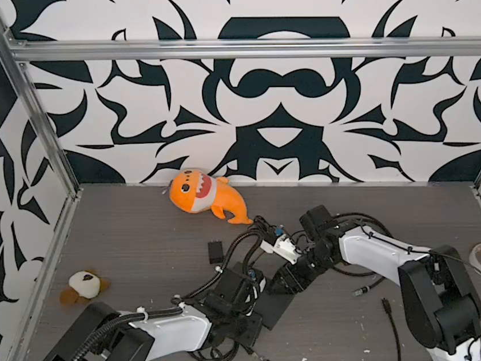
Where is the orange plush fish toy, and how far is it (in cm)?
(194, 191), 110.6 cm
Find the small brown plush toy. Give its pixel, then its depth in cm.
(84, 285), 99.7 cm
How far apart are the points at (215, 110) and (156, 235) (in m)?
0.377
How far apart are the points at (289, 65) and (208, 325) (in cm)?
65.3
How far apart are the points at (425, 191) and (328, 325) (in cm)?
55.7
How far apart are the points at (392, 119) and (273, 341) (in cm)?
65.1
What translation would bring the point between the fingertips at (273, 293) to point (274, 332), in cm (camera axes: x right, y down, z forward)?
0.1, 7.9, -4.3
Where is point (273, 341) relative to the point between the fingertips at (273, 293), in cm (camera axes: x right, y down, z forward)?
-0.2, 9.5, -6.5
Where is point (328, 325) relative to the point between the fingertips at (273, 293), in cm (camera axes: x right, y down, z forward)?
12.3, 6.5, -3.6
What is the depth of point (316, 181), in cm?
128.6
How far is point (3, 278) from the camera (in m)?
0.970
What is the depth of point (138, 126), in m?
1.149
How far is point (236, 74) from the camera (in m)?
1.031
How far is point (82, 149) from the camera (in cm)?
118.8
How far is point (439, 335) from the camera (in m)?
0.603
